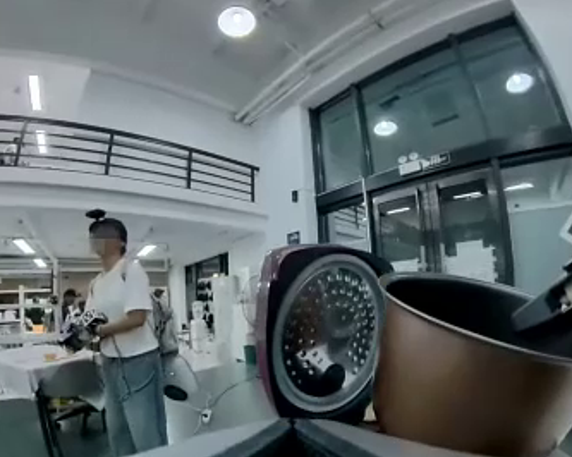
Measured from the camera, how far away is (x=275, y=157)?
5.056 metres

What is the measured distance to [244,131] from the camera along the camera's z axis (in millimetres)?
5534

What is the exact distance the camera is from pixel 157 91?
4.376 meters

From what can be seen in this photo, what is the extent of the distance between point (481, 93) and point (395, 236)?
2.175 metres

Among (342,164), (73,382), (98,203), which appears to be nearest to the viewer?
(73,382)

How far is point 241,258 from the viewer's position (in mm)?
5505

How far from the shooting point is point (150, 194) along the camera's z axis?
11.841ft

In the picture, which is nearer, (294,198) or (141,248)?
(294,198)

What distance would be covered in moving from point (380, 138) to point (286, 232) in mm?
2138

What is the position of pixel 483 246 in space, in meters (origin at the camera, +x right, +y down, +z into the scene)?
(2.192, 0.094, 2.504)

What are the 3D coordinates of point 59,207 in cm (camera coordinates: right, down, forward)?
(-289.4, -43.9, 280.8)

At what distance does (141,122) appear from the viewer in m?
4.050

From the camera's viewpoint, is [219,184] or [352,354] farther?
[219,184]

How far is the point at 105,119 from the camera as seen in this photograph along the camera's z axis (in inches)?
144.35

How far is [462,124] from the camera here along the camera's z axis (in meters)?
2.931

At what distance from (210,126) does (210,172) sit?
39.16 inches

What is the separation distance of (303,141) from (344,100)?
103.6cm
